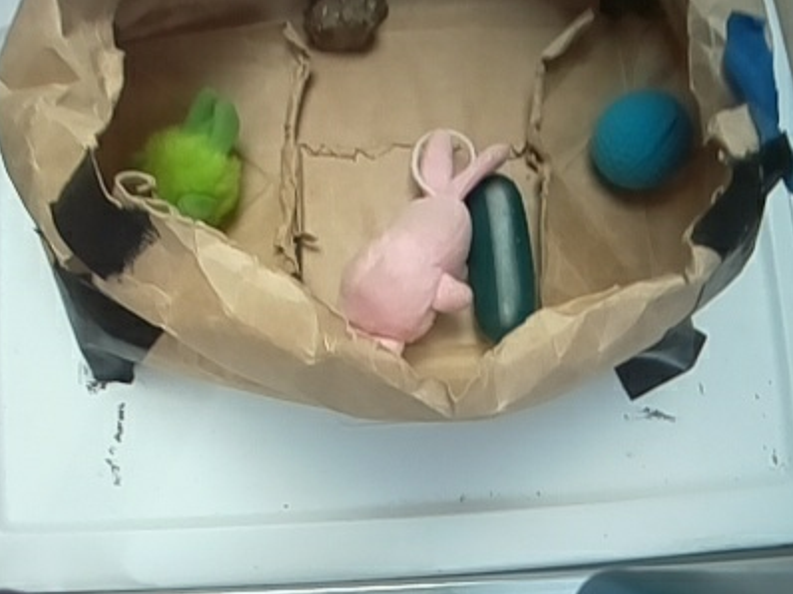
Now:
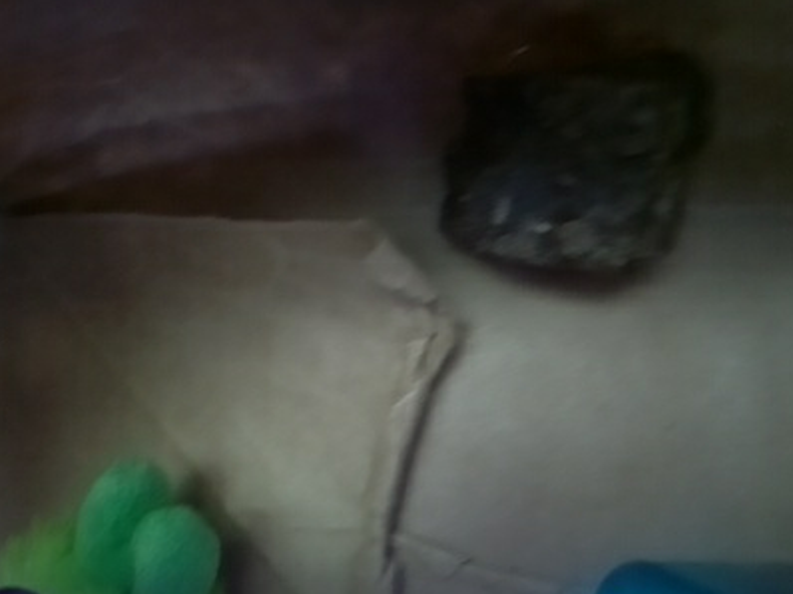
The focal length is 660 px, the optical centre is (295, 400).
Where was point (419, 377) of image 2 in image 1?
[301, 86]
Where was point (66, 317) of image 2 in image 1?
[155, 77]
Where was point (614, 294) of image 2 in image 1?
[363, 57]
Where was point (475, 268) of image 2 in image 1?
[317, 51]
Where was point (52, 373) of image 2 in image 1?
[148, 99]
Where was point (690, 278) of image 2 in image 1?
[387, 51]
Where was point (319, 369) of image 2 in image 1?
[264, 87]
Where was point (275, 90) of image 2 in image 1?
out of view
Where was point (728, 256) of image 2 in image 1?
[398, 44]
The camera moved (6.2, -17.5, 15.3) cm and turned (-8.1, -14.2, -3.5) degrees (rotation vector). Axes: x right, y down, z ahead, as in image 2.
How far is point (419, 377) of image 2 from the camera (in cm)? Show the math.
Match in image 1: (301, 86)
Lens distortion: small
Without the rotation = (301, 86) rotated by (8.1, 14.2, 3.5) degrees = (502, -47)
Shift in y = -47 - 377 = -424 px
Pixels from centre = -47 - 400 = -447 px
Depth = (focal length * move down - pixels from centre * move ahead) / shift = (660 * (-17.5) - (-447) * 15.3) / (-424) = (-11550 - (-6839.1)) / (-424) = -4710.9 / (-424) = 11.1 cm
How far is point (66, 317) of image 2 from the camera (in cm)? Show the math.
Match in image 1: (155, 77)
Lens distortion: small
Without the rotation = (155, 77) rotated by (8.1, 14.2, 3.5) degrees = (340, -44)
Shift in y = -44 - 317 = -361 px
Pixels from centre = -44 - 400 = -444 px
Depth = (focal length * move down - pixels from centre * move ahead) / shift = (660 * (-17.5) - (-444) * 15.3) / (-361) = (-11550 - (-6793.2)) / (-361) = -4756.8 / (-361) = 13.2 cm
